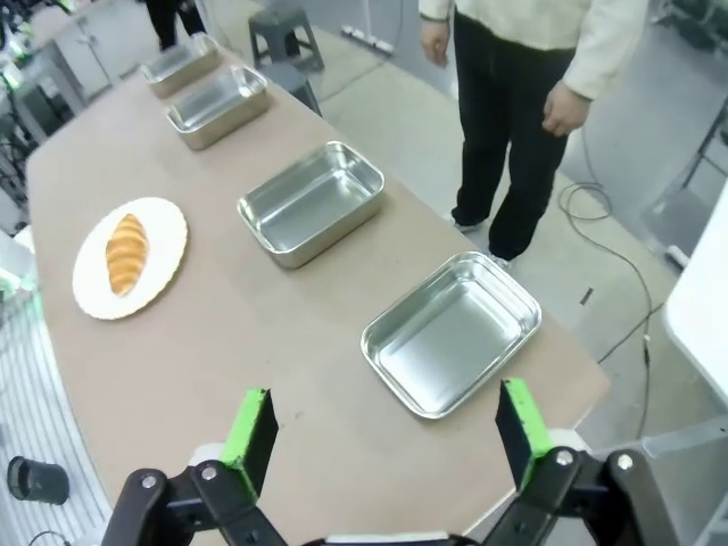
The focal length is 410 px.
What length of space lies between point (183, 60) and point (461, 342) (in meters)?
0.92

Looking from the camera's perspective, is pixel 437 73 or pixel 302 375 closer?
pixel 302 375

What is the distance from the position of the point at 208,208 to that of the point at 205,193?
1.39 inches

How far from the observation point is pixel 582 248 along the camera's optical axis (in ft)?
4.97

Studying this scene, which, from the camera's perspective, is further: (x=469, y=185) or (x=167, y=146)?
(x=469, y=185)

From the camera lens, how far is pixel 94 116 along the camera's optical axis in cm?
81.1

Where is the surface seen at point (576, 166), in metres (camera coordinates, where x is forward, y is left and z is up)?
(1.709, -0.998, 0.543)

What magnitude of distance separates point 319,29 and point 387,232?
2.69m

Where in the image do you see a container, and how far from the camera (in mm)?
[449, 331], 484 mm

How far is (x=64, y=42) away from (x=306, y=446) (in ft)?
17.32

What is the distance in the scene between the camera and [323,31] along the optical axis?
252.6 centimetres

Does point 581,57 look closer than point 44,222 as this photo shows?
Yes

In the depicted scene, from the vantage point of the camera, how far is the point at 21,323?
2.365ft

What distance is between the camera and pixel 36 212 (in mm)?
682

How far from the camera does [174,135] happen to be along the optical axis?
0.72m

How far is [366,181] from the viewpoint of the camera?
1.893 feet

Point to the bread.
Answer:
[126,254]

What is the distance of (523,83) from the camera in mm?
788

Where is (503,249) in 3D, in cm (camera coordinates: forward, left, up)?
(142.3, -50.1, 11.6)
